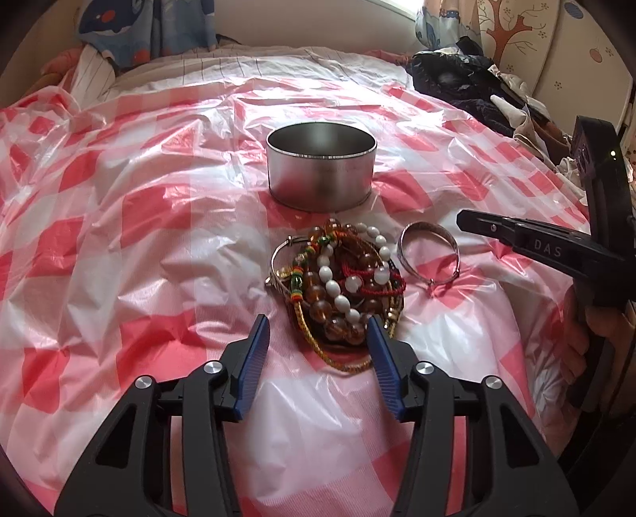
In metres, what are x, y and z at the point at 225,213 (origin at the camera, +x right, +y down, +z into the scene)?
(-0.063, -0.032, 0.160)

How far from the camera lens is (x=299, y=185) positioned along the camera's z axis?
0.188 metres

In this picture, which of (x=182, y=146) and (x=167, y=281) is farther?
(x=182, y=146)

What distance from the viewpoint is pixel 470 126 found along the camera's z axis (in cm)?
44.9

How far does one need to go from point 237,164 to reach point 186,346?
191 mm

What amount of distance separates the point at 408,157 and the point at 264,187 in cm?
18.3

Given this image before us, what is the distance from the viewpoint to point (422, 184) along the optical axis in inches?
9.23

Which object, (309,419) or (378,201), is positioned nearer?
(309,419)

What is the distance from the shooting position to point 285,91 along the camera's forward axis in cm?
41.6

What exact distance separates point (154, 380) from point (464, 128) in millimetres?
666

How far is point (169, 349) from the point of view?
4.01 inches

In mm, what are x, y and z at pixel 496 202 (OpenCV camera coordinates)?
(217, -68, 232)

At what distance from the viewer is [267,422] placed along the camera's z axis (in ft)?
0.288

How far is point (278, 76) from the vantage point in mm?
535

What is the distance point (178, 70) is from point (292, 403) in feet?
2.642

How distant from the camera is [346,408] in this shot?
98 mm

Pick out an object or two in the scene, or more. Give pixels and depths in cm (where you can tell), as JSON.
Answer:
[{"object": "cloth", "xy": [139, 239], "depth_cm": 12.9}, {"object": "silver bangle", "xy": [427, 229]}, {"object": "round metal tin", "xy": [321, 171], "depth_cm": 17.7}]

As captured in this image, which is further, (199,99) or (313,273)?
(199,99)
